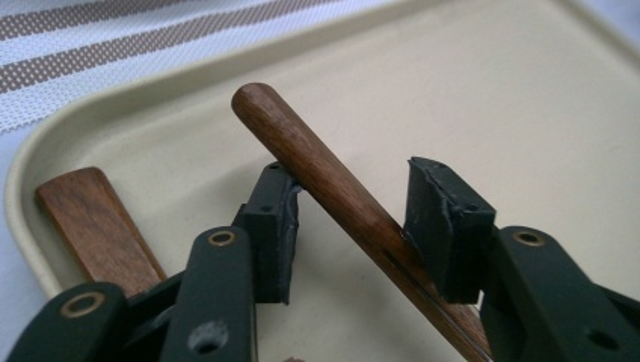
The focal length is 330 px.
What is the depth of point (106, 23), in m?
0.133
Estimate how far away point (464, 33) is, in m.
0.209
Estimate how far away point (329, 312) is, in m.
0.105
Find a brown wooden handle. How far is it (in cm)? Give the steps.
Pixel: (317, 166)
Endpoints: (352, 236), (383, 208)
Size in the image = √((383 - 352)² + (236 - 208)²) = 42 px
Physical size ≈ 1.2 cm
Distance from the camera = focal length · physical size / size in the image = 330 · 1.2 / 42 = 9.4 cm
